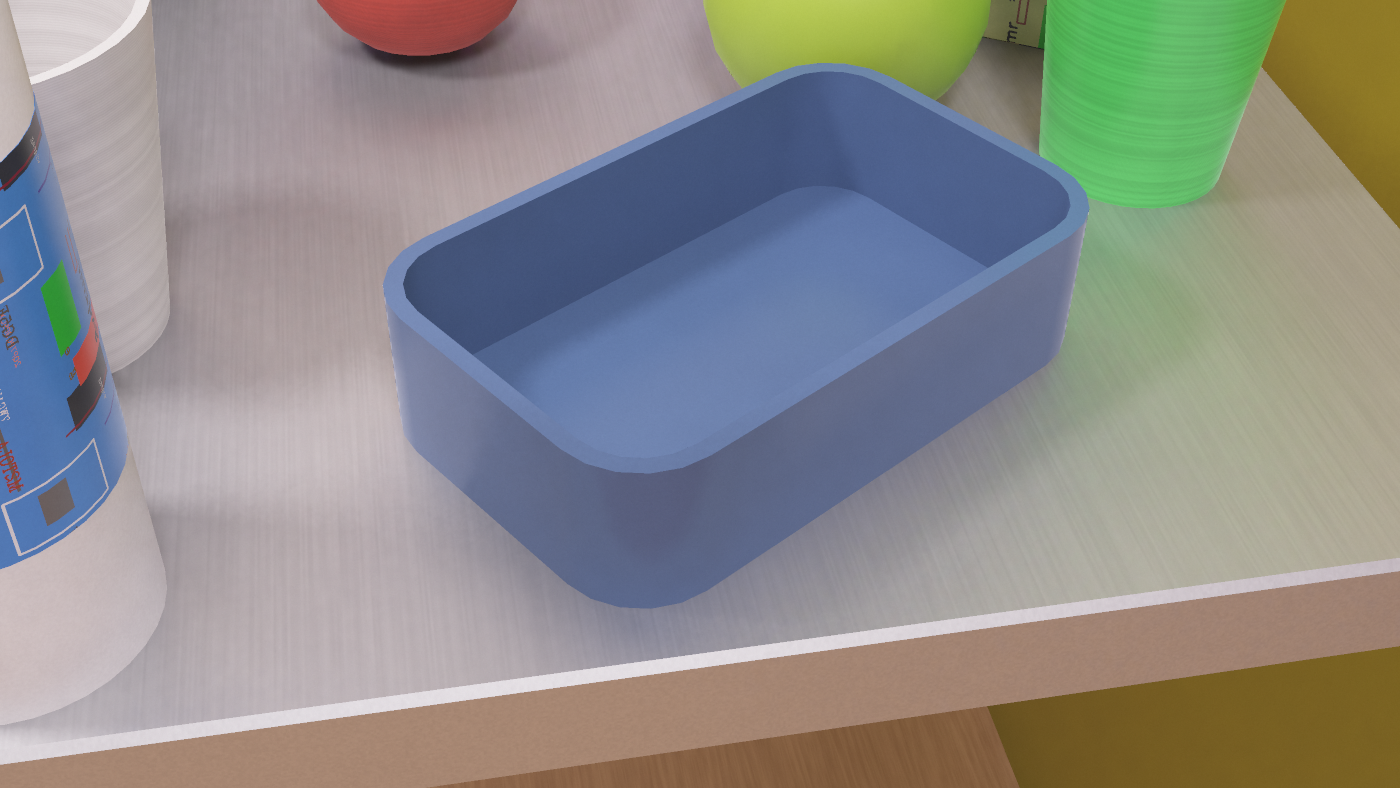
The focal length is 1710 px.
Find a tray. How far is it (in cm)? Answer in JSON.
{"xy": [725, 319], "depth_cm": 42.2}
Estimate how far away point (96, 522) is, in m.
0.318
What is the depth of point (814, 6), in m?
0.445
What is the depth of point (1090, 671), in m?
0.370
